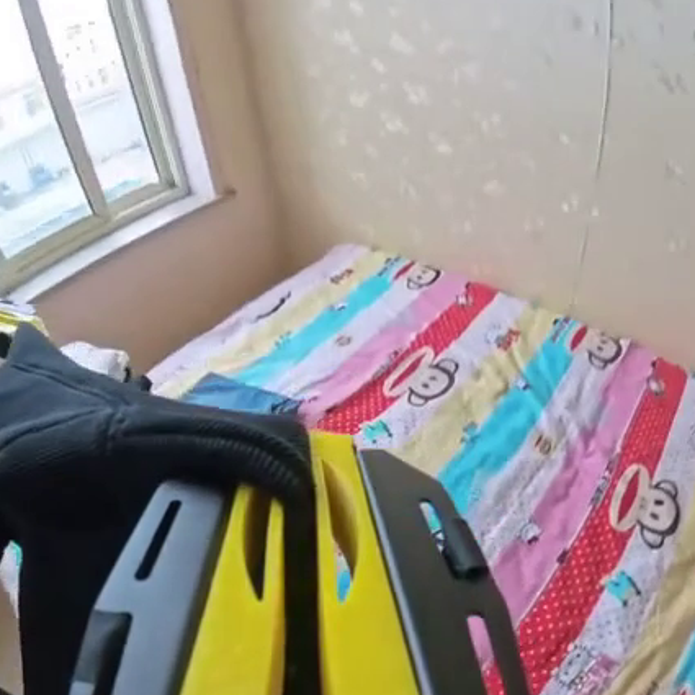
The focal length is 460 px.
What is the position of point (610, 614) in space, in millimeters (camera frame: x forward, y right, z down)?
(725, 542, 489)

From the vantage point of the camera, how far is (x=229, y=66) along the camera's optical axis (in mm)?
1791

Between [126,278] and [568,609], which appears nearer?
[568,609]

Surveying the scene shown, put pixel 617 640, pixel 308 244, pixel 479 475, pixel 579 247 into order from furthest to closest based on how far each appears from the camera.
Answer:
pixel 308 244, pixel 579 247, pixel 479 475, pixel 617 640

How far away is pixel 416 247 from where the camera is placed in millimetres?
1819

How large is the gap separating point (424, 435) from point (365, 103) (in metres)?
1.224

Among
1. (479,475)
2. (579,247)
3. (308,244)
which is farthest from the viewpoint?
(308,244)

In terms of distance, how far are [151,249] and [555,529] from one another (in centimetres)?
172.6

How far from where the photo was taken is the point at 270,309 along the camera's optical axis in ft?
5.456

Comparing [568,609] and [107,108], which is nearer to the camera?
[568,609]

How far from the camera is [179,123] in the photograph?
185.6 cm

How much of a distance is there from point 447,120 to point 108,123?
1.378m

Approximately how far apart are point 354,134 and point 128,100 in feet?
3.284

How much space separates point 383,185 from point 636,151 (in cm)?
93.0

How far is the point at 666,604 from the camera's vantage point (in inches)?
28.37

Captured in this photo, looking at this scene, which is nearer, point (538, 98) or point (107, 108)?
point (538, 98)

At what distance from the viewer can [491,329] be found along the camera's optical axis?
1.469 m

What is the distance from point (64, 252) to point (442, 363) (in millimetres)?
1536

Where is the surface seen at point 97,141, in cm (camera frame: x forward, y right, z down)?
(172.9, -103.0, -93.9)

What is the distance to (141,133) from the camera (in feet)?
6.166

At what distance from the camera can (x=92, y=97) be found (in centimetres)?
163.2

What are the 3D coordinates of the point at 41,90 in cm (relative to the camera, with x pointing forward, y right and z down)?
(143.4, -113.1, -107.9)

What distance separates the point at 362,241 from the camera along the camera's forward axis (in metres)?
1.997
